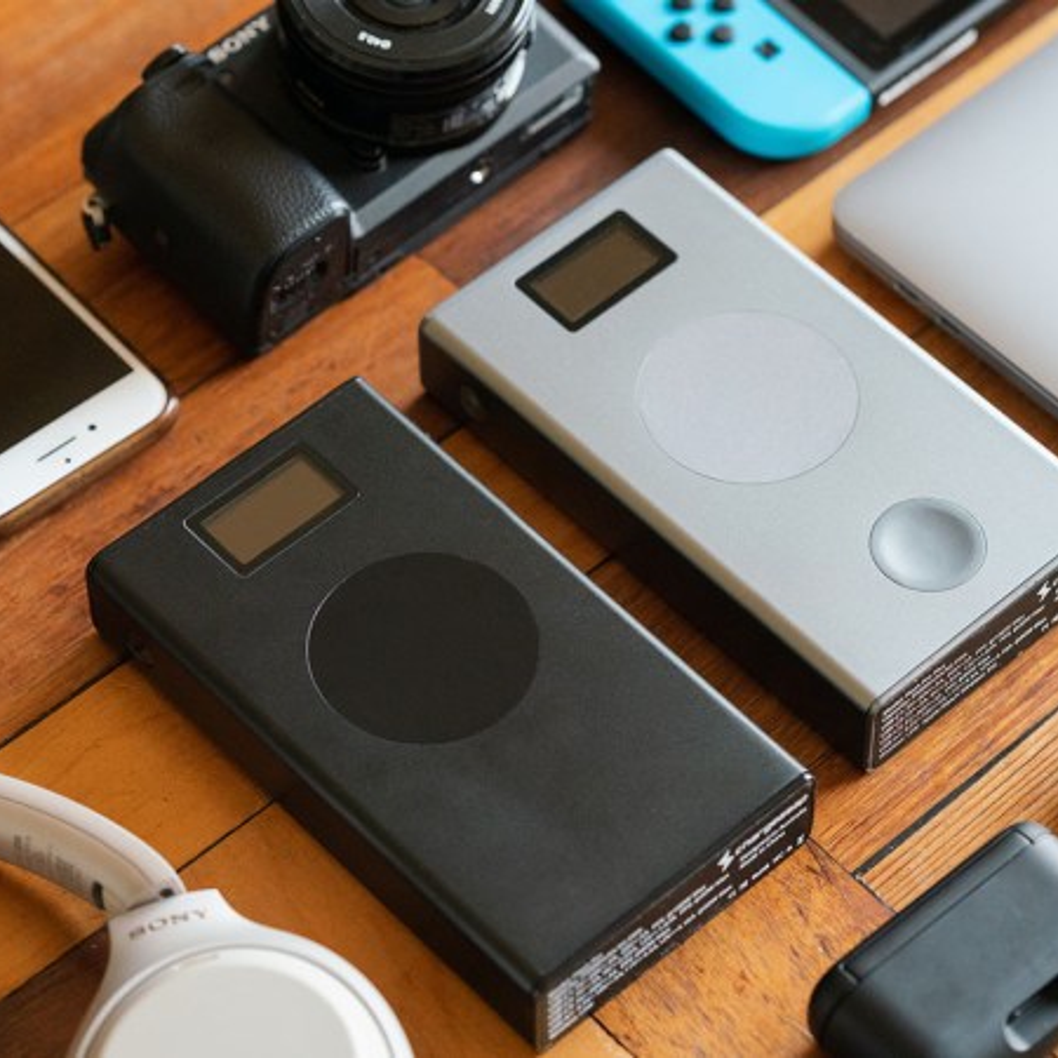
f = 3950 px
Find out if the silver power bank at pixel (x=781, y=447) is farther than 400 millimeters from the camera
yes
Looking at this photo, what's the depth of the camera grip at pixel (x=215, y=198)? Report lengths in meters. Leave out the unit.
0.904
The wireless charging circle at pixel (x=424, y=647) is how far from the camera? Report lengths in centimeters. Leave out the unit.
85.1
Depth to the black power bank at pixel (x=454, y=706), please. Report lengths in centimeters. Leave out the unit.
84.1
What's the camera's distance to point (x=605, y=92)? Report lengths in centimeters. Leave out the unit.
97.8
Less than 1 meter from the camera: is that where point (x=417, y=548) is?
yes
